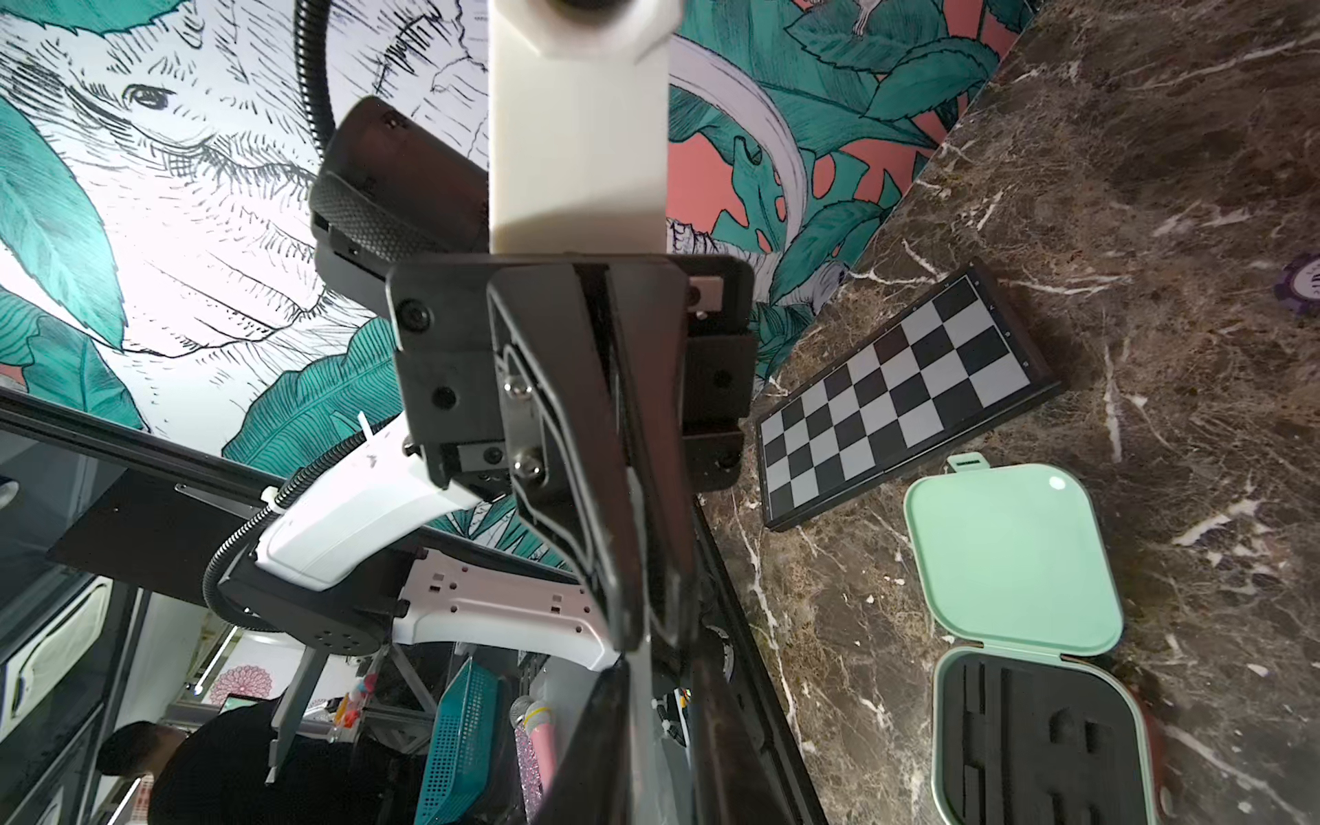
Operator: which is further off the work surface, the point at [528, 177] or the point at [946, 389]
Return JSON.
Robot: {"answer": "point at [528, 177]"}
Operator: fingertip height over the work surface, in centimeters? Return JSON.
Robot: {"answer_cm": 32.5}
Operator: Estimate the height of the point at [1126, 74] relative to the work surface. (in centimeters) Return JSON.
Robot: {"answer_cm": 0.0}
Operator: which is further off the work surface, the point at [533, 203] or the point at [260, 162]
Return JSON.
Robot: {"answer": "point at [260, 162]"}
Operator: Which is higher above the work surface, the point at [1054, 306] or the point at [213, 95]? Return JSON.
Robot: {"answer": "point at [213, 95]"}
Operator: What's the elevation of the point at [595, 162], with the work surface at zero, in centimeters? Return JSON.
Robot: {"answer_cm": 37.5}
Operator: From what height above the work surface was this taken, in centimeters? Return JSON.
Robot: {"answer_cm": 38.6}
